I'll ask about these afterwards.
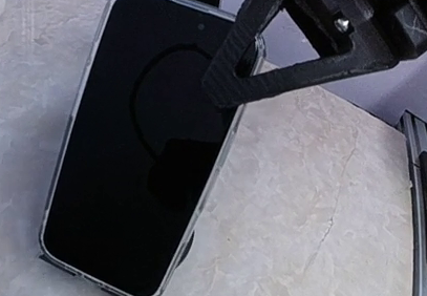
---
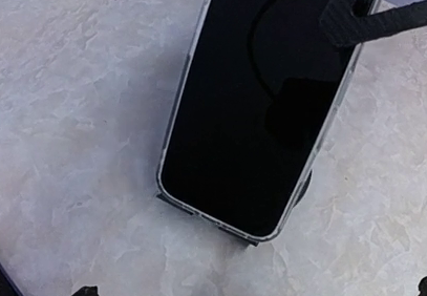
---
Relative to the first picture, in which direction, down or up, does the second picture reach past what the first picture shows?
down
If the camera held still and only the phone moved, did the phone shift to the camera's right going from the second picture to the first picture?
no
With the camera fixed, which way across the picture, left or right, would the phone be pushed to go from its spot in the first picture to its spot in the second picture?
right
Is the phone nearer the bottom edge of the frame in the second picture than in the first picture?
no
